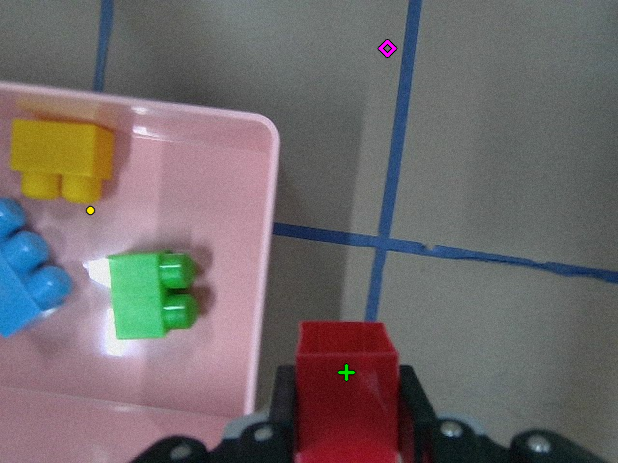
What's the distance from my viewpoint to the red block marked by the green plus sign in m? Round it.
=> 0.13 metres
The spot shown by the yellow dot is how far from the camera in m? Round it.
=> 0.36 metres
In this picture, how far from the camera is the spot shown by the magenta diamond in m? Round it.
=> 0.35 metres
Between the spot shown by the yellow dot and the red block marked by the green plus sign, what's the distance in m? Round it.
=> 0.30 metres
